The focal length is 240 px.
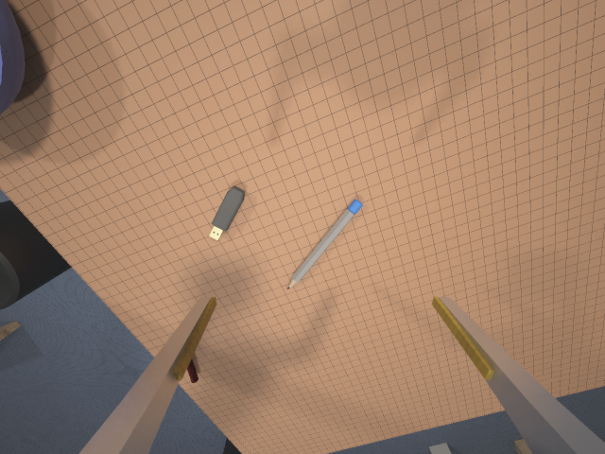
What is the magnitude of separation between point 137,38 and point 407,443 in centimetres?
226.3

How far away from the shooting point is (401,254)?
0.750ft

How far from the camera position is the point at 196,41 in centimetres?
16.1

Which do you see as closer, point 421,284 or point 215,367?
point 421,284

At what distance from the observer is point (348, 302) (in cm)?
24.9

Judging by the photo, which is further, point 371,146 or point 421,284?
point 421,284

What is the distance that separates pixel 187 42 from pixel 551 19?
0.25 metres

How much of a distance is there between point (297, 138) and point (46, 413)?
2.23 m

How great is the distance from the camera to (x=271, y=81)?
0.561 ft

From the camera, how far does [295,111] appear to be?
0.586 ft

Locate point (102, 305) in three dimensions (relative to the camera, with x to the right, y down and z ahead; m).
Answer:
(-0.918, 0.358, 1.093)

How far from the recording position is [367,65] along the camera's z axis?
16.9 centimetres

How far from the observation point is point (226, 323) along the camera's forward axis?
25.7cm

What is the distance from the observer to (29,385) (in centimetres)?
128.9

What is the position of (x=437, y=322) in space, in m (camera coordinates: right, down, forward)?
(0.148, 0.105, 0.263)

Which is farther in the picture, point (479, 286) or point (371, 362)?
point (371, 362)

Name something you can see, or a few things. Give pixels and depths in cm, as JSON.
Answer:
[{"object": "pencil", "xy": [326, 241], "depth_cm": 21.2}, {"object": "plug", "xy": [227, 211], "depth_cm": 19.6}]

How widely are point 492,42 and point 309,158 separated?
0.15 m
